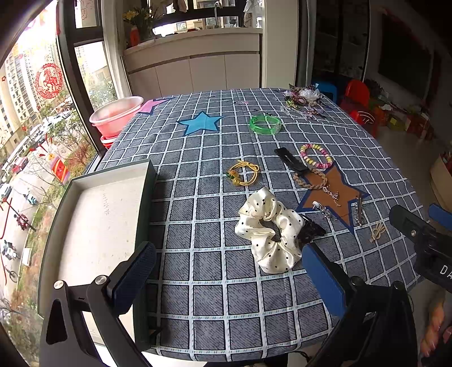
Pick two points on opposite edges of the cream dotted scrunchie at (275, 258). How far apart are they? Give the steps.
Actual size ≈ 6.9 cm
Edge pixels: (251, 251), (293, 209)
Apparent size = sqrt((293 - 251)^2 + (251 - 209)^2) = 59 px
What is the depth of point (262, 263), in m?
0.179
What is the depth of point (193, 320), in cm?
15.3
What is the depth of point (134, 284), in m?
0.071
